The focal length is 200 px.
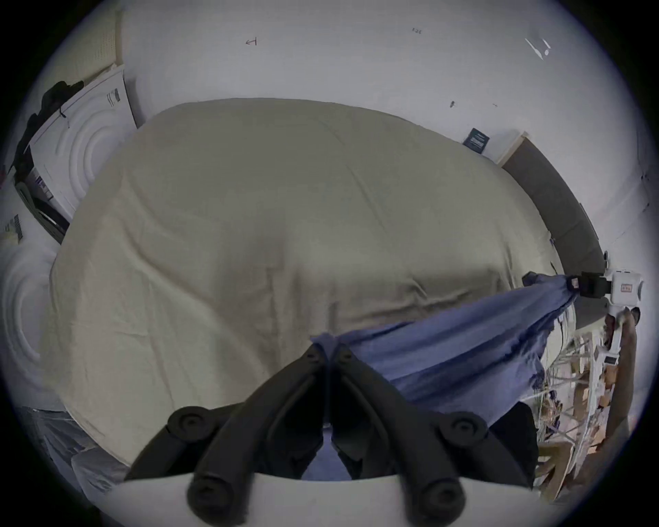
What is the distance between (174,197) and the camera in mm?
283

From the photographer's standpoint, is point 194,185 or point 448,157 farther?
point 448,157

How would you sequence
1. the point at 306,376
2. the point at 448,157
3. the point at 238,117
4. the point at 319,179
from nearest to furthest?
the point at 306,376, the point at 319,179, the point at 238,117, the point at 448,157

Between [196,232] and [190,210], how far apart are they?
0.06m

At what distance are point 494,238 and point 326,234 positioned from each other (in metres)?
0.50

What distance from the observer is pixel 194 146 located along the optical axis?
0.36m

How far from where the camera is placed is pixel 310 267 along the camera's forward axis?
27.9cm

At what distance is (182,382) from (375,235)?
14.59 inches

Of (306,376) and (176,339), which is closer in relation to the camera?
(306,376)

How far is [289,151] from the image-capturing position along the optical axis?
39.5 cm

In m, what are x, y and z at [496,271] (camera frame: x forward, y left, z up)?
(0.374, -0.422, -0.018)

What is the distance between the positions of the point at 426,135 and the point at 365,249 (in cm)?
74.9

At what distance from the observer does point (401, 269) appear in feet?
1.02

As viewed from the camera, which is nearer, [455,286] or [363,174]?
[455,286]

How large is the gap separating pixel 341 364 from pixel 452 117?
4.101 feet

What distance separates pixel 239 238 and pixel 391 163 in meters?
0.42

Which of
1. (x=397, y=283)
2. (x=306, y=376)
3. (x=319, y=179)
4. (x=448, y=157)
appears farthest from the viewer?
(x=448, y=157)

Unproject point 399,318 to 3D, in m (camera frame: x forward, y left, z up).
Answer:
(0.273, -0.104, -0.081)

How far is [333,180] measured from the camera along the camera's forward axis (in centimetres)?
37.2

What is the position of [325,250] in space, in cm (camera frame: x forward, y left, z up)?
(29.6, 0.6, 2.1)

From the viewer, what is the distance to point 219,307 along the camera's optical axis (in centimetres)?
22.7

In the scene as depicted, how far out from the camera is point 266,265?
0.27 metres

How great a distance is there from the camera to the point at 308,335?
0.24 meters
